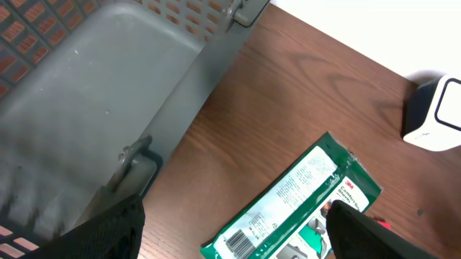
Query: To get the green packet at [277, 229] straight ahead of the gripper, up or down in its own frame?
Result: down
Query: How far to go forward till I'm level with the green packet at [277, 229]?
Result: 18.3 cm
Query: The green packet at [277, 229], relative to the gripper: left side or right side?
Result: right
